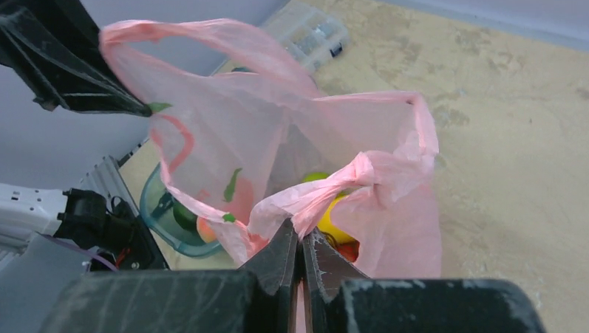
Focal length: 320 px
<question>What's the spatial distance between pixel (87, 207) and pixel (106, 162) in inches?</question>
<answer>12.4</answer>
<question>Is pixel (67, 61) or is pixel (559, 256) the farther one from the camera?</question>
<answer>pixel (559, 256)</answer>
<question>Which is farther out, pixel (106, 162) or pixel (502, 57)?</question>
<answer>pixel (106, 162)</answer>
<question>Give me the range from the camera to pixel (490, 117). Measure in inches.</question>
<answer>18.6</answer>
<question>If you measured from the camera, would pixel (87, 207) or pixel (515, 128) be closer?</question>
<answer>pixel (515, 128)</answer>
